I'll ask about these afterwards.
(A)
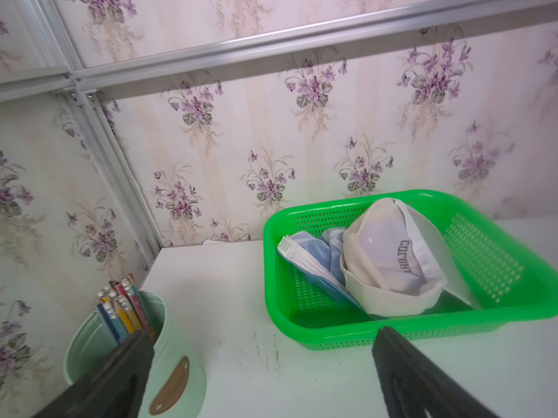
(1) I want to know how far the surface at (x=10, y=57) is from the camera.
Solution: 31.6cm
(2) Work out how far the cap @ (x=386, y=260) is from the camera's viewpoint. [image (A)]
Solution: 43.2cm
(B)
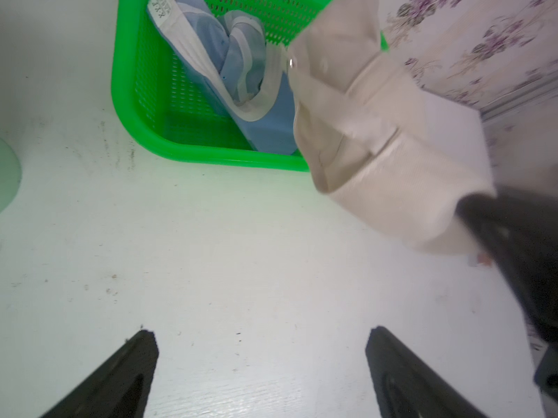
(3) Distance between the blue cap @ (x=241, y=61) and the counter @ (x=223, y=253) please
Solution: 23.5cm
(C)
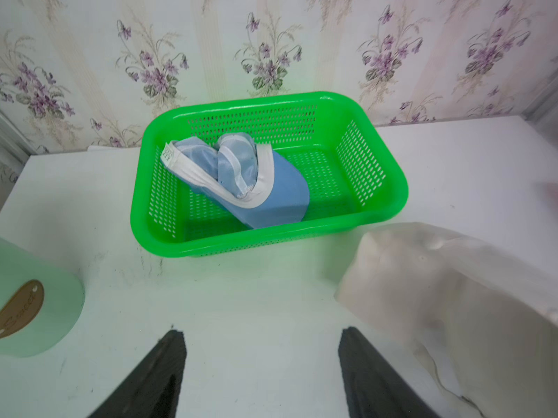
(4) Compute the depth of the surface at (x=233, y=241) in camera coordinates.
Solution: 27.8cm
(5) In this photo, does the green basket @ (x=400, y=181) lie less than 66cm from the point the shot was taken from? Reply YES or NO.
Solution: YES
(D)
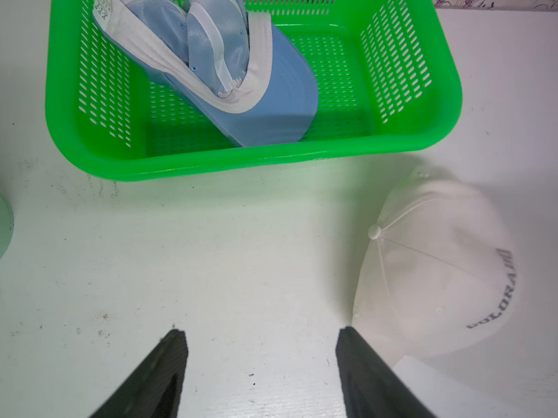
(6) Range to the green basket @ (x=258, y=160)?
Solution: 19.6cm
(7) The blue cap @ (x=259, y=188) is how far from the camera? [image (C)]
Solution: 41.7cm
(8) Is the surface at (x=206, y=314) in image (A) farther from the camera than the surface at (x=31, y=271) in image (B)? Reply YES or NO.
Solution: YES
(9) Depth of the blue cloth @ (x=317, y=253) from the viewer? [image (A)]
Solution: 42.1cm
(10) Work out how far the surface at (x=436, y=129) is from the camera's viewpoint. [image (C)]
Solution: 55.7cm
